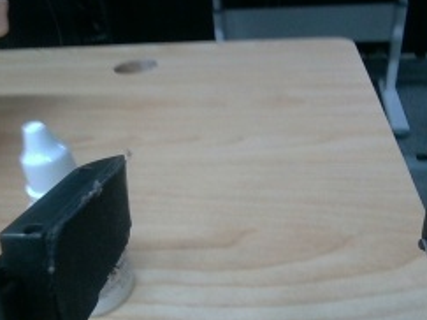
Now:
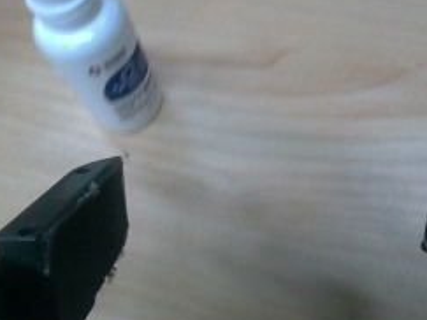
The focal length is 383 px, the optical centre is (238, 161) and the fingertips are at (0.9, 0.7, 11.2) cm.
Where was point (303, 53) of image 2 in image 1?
[261, 232]
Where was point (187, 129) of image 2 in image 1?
[158, 307]
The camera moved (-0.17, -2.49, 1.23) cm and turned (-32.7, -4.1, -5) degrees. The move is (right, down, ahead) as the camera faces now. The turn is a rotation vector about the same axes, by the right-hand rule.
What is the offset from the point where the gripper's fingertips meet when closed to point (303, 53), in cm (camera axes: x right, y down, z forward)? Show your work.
In image 1: (261, 232)
Lens distortion: small
Without the rotation = (261, 232) rotated by (32.7, 4.1, 5) degrees = (295, 8)
Parallax in y = 8 - 53 = -45 px
Pixels from centre = 8 - 161 = -153 px
Depth = (focal length * move down - pixels from centre * move ahead) / parallax = (383 * (-2.49) - (-153) * 1.23) / (-45) = (-953.67 - (-188.19)) / (-45) = -765.48 / (-45) = 17.0 cm
Right of the camera = (x - centre x) * depth / focal length = (303 - 238) * 17.0 / 383 = 2.9 cm
Down from the camera = (y - centre y) * depth / focal length = (53 - 161) * 17.0 / 383 = -4.8 cm
From the fingertips = (right, down, depth) - fingertips = (2.9, -4.8, 17.0) - (0.9, 0.7, 11.2) = (2.0, -5.5, 5.8) cm
Would closing now pinch that exact spot? no
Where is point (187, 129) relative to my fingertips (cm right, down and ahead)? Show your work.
In image 1: (158, 307)
Lens distortion: small
Without the rotation = (158, 307) rotated by (32.7, 4.1, 5) degrees = (187, 75)
Parallax in y = 75 - 129 = -54 px
Pixels from centre = 75 - 161 = -86 px
Depth = (focal length * move down - pixels from centre * move ahead) / parallax = (383 * (-2.49) - (-86) * 1.23) / (-54) = (-953.67 - (-105.78)) / (-54) = -847.89 / (-54) = 15.7 cm
Right of the camera = (x - centre x) * depth / focal length = (187 - 238) * 15.7 / 383 = -2.1 cm
Down from the camera = (y - centre y) * depth / focal length = (129 - 161) * 15.7 / 383 = -1.3 cm
From the fingertips = (right, down, depth) - fingertips = (-2.1, -1.3, 15.7) - (0.9, 0.7, 11.2) = (-3.0, -2.0, 4.5) cm
Would closing now pinch that exact spot? no
